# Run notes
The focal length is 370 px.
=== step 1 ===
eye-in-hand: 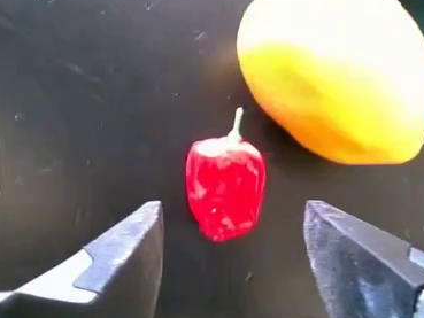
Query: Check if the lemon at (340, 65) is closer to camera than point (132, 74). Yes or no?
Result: yes
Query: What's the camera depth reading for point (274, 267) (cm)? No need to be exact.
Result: 15 centimetres
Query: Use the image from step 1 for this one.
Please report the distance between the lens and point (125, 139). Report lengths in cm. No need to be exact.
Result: 14 centimetres
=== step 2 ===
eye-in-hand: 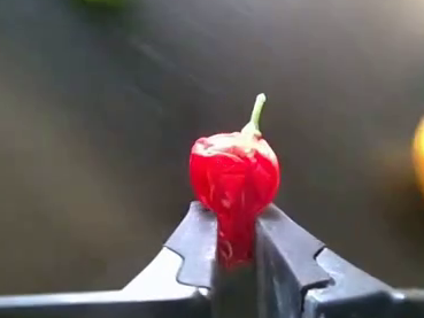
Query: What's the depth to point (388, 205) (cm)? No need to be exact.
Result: 16 centimetres
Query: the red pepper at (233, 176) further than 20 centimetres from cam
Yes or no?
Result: no
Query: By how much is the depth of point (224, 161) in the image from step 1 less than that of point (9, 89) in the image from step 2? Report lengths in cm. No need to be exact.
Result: 3 centimetres
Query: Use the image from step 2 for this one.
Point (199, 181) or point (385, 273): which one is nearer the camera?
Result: point (199, 181)
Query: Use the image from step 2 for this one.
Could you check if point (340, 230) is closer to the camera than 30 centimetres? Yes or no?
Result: yes
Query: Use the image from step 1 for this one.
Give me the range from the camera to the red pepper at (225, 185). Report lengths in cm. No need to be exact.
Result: 13 centimetres
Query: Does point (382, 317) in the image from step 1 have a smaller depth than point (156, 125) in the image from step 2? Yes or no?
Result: yes
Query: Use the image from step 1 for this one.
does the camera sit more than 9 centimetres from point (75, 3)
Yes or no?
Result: yes
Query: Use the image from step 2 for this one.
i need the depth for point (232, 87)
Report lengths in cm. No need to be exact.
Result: 17 centimetres
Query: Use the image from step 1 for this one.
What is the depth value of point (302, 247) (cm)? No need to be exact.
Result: 15 centimetres
